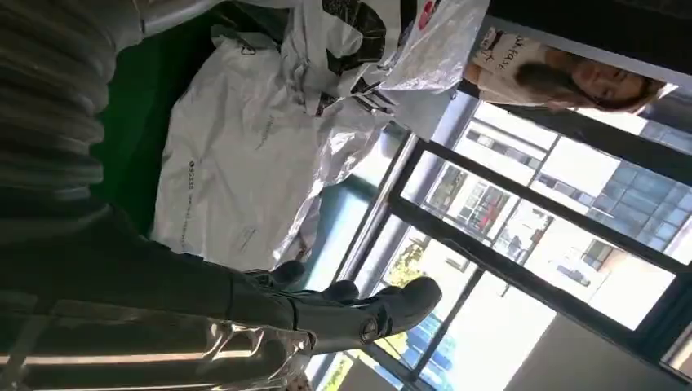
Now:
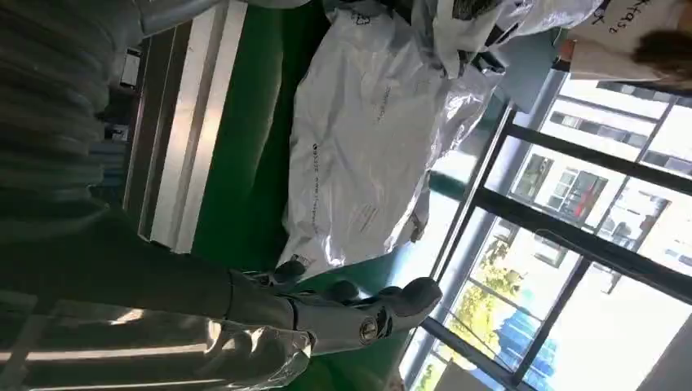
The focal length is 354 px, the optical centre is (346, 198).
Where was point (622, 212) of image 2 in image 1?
[517, 225]
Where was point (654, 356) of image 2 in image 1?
[526, 353]
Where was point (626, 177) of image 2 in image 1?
[519, 197]
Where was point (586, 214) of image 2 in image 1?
[490, 226]
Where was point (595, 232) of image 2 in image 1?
[492, 244]
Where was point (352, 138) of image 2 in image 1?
[233, 160]
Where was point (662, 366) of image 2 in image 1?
[531, 361]
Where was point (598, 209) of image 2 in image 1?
[498, 222]
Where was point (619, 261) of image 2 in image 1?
[508, 270]
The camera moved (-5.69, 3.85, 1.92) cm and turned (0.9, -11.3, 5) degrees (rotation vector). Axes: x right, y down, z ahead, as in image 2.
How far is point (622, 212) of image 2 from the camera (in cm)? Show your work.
In image 1: (517, 225)
Lens distortion: small
With the camera's turn undone = (517, 225) rotated by (-0.9, 11.3, -5) degrees = (616, 214)
Disparity in x = 616 − 622 = -6 px, too small to triangulate
Estimated depth ≈ 244.9 cm
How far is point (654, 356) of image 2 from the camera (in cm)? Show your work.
In image 1: (526, 353)
Lens distortion: small
With the camera's turn undone = (526, 353) rotated by (-0.9, 11.3, -5) degrees = (643, 360)
Disparity in x = 643 − 654 = -11 px
Pixels from centre = 643 − 346 = 297 px
Depth = (focal length × move right − pixels from centre × move ahead) / disparity = (354 × (-5.69) − 297 × 1.92) / (-11) = (-2014.26 − 570.24) / (-11) = -2584.5 / (-11) = 235.0 cm
